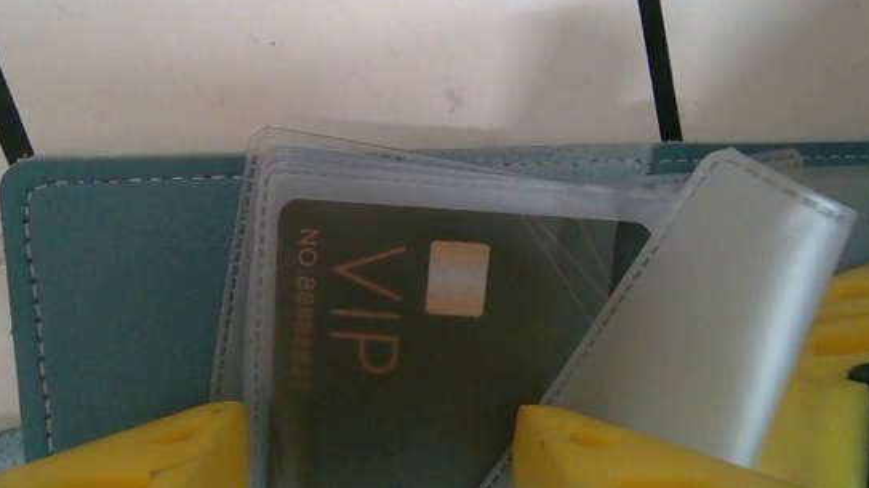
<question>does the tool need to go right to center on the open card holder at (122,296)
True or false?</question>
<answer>false</answer>
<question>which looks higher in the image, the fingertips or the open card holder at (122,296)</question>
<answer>the open card holder at (122,296)</answer>
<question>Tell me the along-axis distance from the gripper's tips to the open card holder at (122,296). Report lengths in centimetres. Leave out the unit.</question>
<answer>0.9</answer>
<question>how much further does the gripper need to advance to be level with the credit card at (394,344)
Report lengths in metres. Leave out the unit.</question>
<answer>0.006</answer>
